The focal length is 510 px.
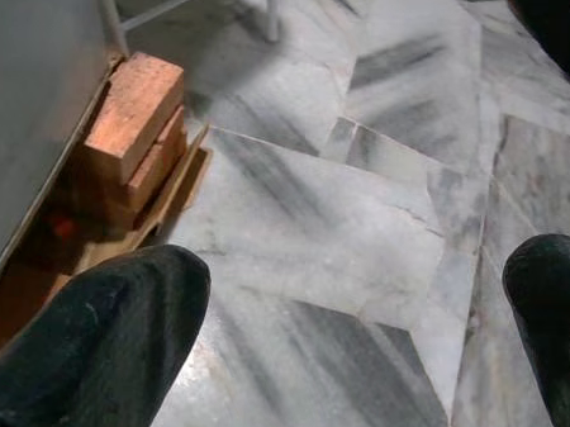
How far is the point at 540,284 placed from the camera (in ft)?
0.29

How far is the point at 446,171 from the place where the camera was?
105.0cm

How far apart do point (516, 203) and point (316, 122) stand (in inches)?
17.53

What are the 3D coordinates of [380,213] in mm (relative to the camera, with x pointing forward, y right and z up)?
(962, 181, -1)

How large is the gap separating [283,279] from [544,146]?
0.72 metres

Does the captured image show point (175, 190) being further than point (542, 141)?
No

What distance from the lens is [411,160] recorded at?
1051 millimetres

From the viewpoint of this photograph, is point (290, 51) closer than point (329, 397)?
No

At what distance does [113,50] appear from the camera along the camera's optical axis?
29.58 inches

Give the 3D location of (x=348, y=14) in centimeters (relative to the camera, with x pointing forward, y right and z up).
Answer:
(129.2, 16.1, 49.8)

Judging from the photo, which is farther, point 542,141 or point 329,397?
point 542,141

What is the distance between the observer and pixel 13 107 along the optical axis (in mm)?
514

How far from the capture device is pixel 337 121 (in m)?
1.07

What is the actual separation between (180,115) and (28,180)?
0.33 meters

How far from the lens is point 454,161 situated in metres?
1.07

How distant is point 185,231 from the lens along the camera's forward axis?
873 mm

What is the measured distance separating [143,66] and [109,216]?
238mm

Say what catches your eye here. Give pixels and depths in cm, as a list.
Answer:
- marble floor [317, 248]: 89.9 cm
